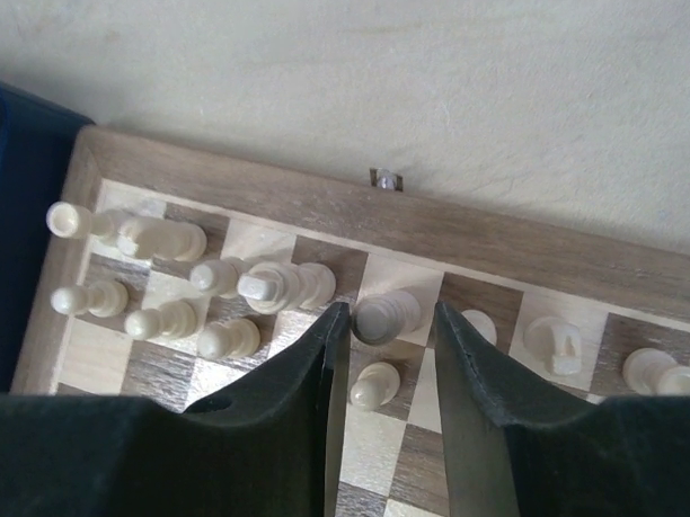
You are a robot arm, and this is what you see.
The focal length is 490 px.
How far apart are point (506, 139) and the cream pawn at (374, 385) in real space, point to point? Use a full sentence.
The estimated distance from the cream pawn at (374, 385) to point (506, 139) is 117 millimetres.
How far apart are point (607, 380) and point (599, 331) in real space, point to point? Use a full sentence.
The estimated distance from point (599, 331) to point (607, 380) is 18 millimetres.
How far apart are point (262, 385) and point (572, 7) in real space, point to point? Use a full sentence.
The estimated distance from point (572, 7) to point (262, 385) is 206 millimetres.
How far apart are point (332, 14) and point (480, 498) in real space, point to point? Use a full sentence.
The estimated distance from point (480, 498) to point (332, 14) is 221 millimetres.
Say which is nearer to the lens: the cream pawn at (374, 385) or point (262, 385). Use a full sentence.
Depth-wise, of the cream pawn at (374, 385) and point (262, 385), the nearer is point (262, 385).
